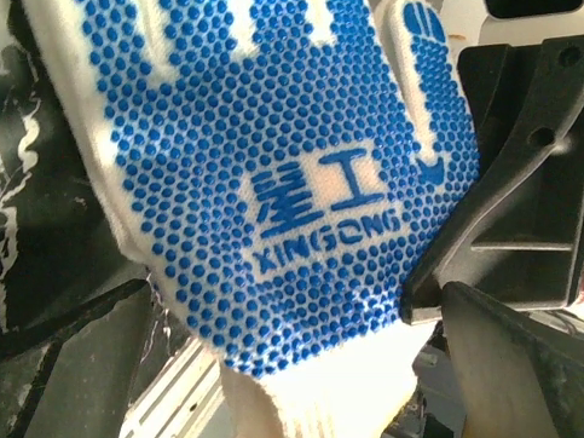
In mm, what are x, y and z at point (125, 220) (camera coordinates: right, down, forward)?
(-39, 0, 111)

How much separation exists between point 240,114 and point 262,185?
0.73 inches

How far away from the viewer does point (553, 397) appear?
8.2cm

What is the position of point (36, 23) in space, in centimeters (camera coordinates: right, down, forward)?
(-5.4, -4.1, 10.0)

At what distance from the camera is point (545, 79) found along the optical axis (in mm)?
173

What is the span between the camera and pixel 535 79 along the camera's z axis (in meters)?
0.175

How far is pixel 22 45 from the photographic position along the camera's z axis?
0.343ft

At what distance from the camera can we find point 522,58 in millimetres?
188

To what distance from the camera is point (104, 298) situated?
0.122 meters

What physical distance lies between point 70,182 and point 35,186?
0.011 m

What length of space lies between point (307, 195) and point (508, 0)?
5.99 inches

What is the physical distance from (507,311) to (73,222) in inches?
4.71

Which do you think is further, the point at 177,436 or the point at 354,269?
the point at 177,436

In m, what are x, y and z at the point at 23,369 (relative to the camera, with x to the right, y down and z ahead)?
(-0.047, 0.026, 0.082)

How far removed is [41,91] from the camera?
0.113m

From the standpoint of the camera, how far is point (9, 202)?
0.379 feet

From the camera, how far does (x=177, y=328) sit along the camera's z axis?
226mm

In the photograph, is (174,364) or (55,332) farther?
(174,364)

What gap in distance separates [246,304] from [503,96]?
135mm

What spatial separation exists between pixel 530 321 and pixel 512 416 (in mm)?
21

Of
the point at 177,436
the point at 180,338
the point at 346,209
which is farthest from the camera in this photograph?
the point at 177,436

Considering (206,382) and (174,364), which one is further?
(206,382)

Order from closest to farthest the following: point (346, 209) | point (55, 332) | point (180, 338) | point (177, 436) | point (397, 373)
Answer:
point (55, 332) → point (346, 209) → point (397, 373) → point (180, 338) → point (177, 436)
